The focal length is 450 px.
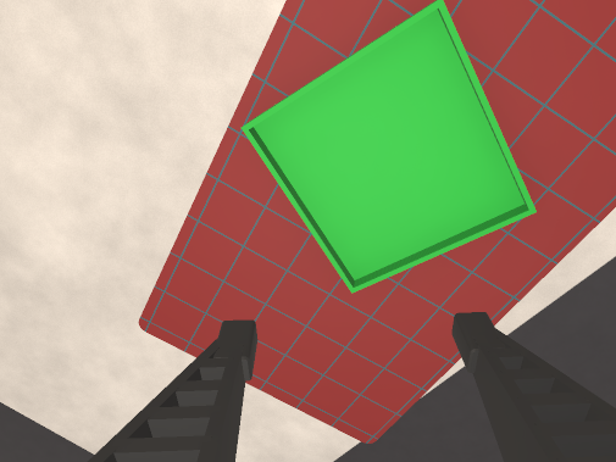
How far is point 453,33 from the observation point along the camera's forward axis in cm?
23.2

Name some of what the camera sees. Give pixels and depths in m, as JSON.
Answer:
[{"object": "tray", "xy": [393, 152], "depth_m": 0.274}]

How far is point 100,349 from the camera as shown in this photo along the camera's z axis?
15.40 inches

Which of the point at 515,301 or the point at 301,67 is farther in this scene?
the point at 515,301

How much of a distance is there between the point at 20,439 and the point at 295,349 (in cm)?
222.6

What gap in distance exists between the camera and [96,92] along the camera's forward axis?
0.291m

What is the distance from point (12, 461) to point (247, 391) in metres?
2.329

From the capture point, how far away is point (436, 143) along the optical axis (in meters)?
0.267

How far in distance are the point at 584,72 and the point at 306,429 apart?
1.121 feet

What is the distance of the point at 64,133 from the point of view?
0.307 meters

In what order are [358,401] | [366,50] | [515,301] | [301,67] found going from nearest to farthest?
1. [366,50]
2. [301,67]
3. [515,301]
4. [358,401]

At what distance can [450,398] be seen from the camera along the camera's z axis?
1514 millimetres

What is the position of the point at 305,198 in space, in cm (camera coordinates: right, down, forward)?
(-0.1, -2.1, 29.6)

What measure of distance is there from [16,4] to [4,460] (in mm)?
2491

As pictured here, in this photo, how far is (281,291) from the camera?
0.335 m

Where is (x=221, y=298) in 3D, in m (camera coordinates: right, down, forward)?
(-0.066, 0.052, 0.346)

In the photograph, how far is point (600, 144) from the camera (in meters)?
0.255
